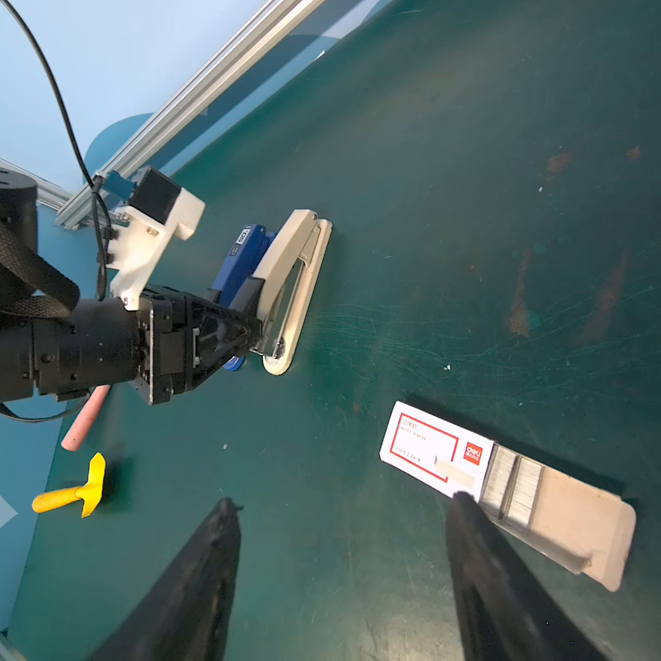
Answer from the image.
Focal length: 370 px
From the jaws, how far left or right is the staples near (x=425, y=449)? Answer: Lining my fingers up with the staples near (x=425, y=449) takes a sideways move of 0.060 m right.
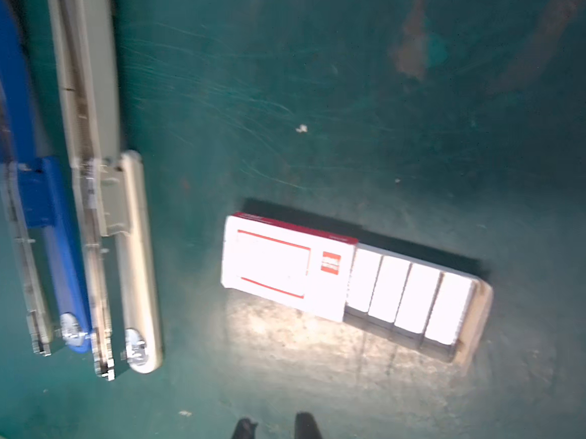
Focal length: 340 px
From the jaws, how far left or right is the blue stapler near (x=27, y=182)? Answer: Lining my fingers up with the blue stapler near (x=27, y=182) takes a sideways move of 0.168 m left.
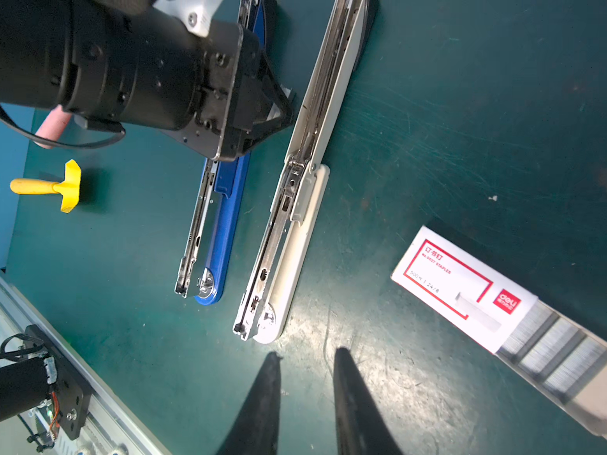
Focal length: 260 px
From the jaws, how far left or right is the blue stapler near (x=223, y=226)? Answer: Lining my fingers up with the blue stapler near (x=223, y=226) takes a sideways move of 0.073 m left.
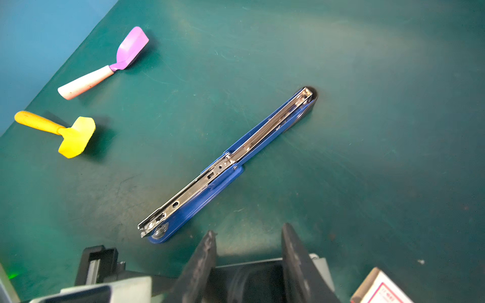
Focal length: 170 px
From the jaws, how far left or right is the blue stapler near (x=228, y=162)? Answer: Lining my fingers up with the blue stapler near (x=228, y=162) takes a sideways move of 0.018 m left.
